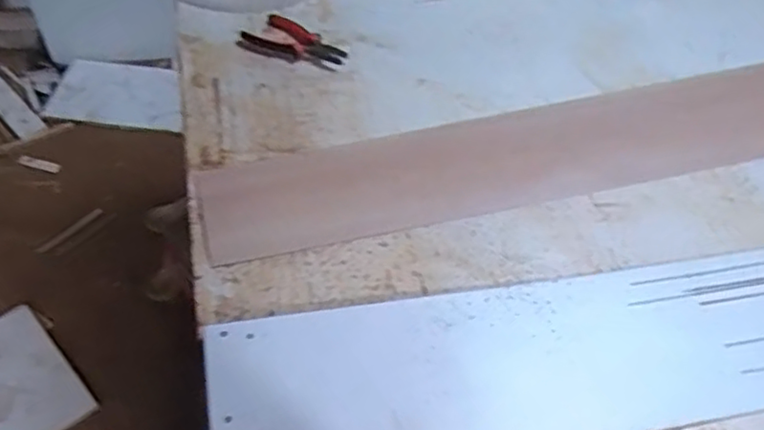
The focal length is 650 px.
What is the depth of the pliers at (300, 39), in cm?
98.6
